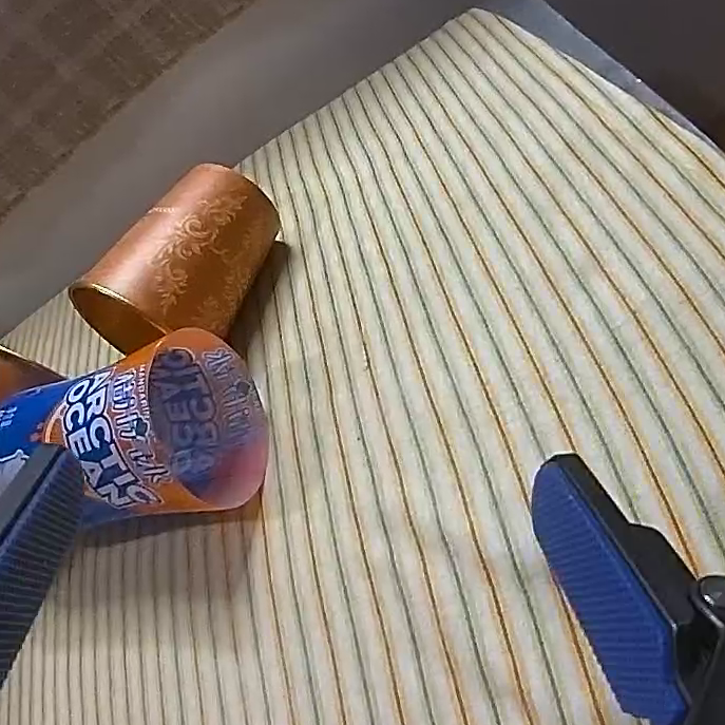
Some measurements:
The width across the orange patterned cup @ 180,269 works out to 2.3 inches.
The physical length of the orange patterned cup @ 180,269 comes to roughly 4.0 inches.
